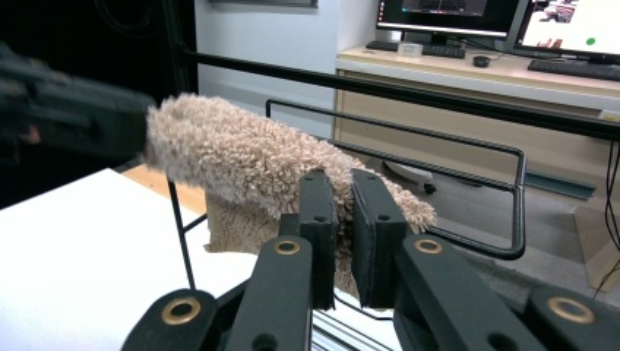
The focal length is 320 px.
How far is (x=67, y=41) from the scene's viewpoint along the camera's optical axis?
4.007ft

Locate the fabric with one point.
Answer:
(341, 212)

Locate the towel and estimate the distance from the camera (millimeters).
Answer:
(249, 165), 117 millimeters

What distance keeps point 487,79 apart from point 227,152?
48.26 inches

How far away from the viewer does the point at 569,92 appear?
1.001 meters

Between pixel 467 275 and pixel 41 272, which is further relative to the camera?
pixel 41 272

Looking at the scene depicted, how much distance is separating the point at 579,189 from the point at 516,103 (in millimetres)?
388

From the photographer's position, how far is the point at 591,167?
1078 mm

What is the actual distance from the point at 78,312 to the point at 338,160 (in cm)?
42.6

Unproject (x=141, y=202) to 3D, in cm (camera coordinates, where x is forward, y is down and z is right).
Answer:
(58.1, 5.0, -30.9)

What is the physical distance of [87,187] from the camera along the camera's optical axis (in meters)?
0.615

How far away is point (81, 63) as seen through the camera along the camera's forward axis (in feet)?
4.194

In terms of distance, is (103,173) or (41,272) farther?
(103,173)

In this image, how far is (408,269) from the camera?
64 mm

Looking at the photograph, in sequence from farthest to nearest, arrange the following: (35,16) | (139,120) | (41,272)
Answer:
(35,16) → (41,272) → (139,120)

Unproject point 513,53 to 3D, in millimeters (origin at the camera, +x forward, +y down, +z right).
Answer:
(1393, -538, 904)

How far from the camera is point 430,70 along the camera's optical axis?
1.193 metres

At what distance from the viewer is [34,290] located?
40.5cm

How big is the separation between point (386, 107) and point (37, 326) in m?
1.299
